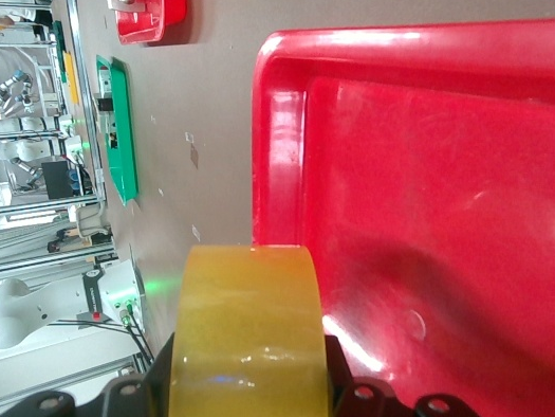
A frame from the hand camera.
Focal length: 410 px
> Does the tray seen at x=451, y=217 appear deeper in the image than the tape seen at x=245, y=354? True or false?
True.
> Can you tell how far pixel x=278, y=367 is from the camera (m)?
0.128 m.
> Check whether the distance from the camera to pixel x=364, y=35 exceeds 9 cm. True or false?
True.
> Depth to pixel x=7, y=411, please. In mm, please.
105 mm.
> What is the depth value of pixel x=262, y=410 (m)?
0.126 m.
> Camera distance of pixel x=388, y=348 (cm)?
22.8 cm.
